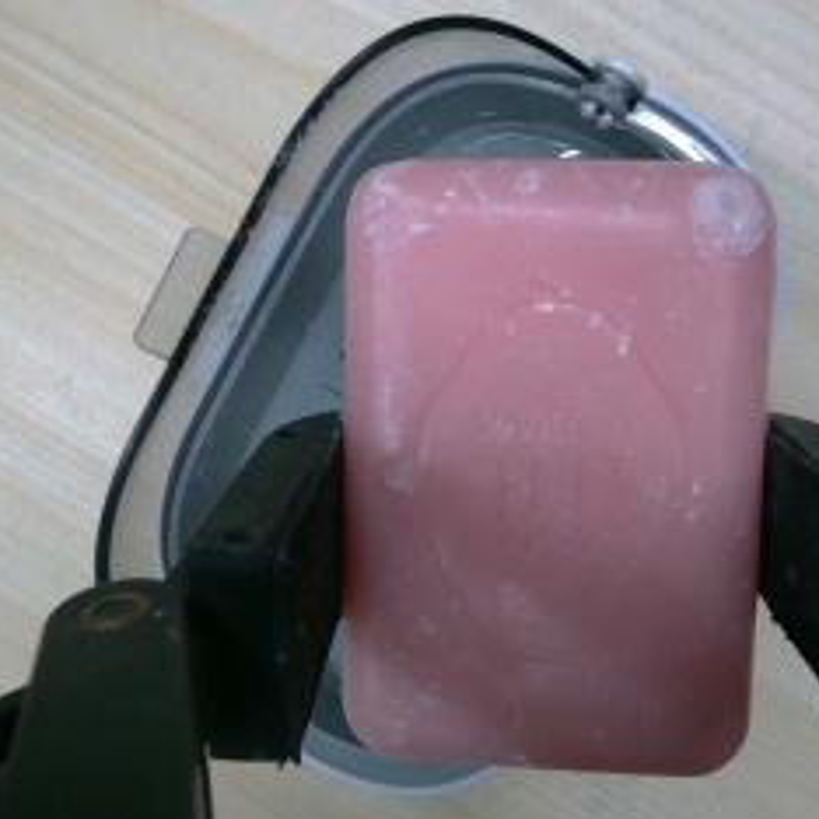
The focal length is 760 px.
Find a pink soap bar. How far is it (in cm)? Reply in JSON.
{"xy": [558, 281], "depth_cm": 8.6}
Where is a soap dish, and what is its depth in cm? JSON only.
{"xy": [460, 89], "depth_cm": 16.2}
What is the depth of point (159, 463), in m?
0.183
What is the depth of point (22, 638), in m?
0.189
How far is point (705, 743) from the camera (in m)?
0.090
